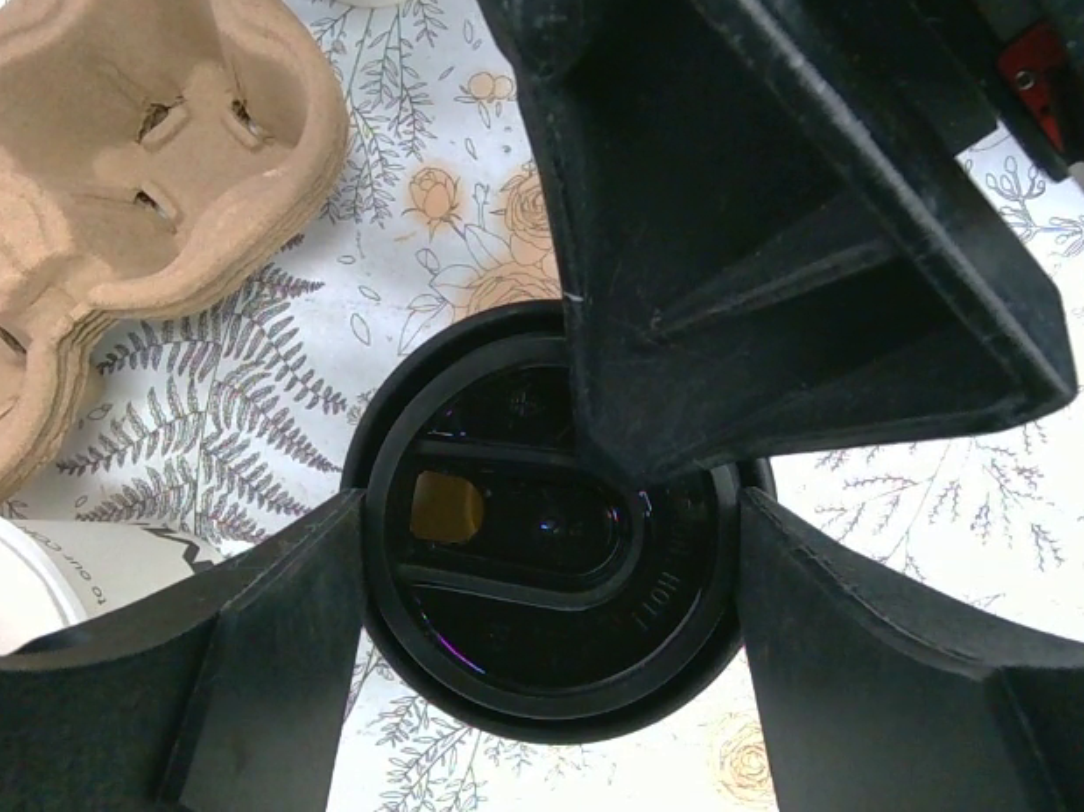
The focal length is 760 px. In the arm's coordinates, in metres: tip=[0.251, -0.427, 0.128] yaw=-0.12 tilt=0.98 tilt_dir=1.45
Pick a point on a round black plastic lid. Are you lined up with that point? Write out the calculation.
Round black plastic lid: at (556, 623)
Going straight down, the gripper lands at: (556, 494)
Offset right in the picture ≈ 0.000 m
Offset up in the picture ≈ -0.023 m
Picture right, in the arm's axes = (cos(yaw), sin(yaw)) = (cos(-0.12), sin(-0.12)) = (0.993, -0.120)
Picture up, in the arm's axes = (-sin(yaw), cos(yaw)) = (0.120, 0.993)
Move = offset right * picture right + offset up * picture up = 0.000 * (0.993, -0.120) + (-0.023) * (0.120, 0.993) = (-0.003, -0.023) m
Goal = tip + move = (0.251, -0.427) + (-0.003, -0.023) = (0.248, -0.450) m
Length of the move = sqrt((-0.003)^2 + (-0.023)^2) = 0.023 m
Lined up (within 0.02 m)? 0.023 >= 0.02, so no
